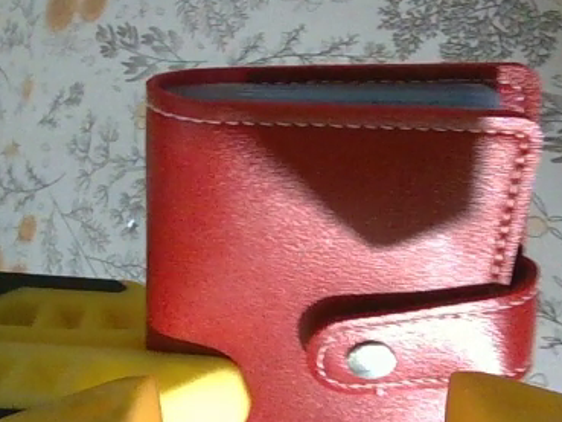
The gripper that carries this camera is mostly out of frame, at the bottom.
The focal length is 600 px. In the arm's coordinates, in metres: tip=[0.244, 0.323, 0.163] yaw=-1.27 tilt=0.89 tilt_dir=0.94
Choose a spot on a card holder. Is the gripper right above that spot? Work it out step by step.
Card holder: pixel (334, 239)
Where the gripper would land: (401, 385)
Error right in the image ≈ -0.003 m
Error up in the image ≈ 0.027 m
Image right, in the arm's axes = (cos(yaw), sin(yaw)) = (cos(-1.27), sin(-1.27)) = (0.296, -0.955)
Image up, in the arm's axes = (-sin(yaw), cos(yaw)) = (0.955, 0.296)
Move = error right × image right + error up × image up = -0.003 × (0.296, -0.955) + 0.027 × (0.955, 0.296) = (0.025, 0.011) m
Target = tip + move = (0.244, 0.323) + (0.025, 0.011) = (0.269, 0.334) m
Length of the move = √(0.025² + 0.011²) = 0.027 m
Lined up (within 0.02 m)? 0.027 ≥ 0.02, so no
